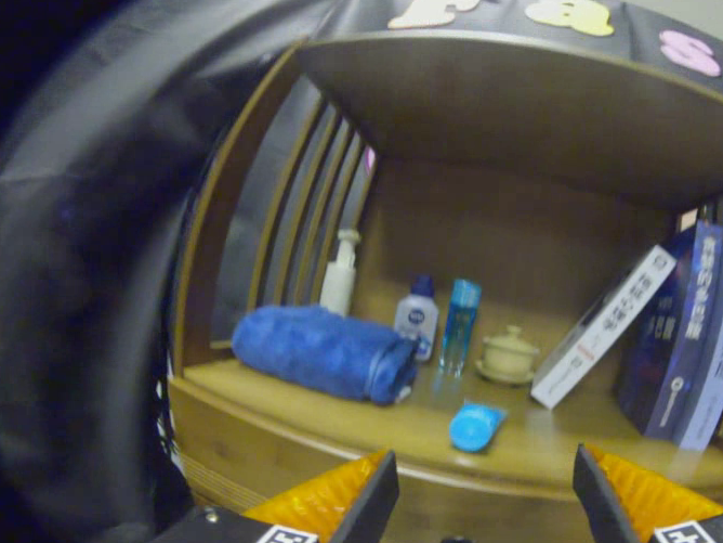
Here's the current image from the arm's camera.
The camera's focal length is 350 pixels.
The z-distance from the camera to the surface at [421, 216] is 57.5 centimetres.
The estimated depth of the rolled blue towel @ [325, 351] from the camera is 29.9 centimetres.
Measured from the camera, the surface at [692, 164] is 26.5 centimetres away.
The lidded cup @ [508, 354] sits 39.8 centimetres from the camera.
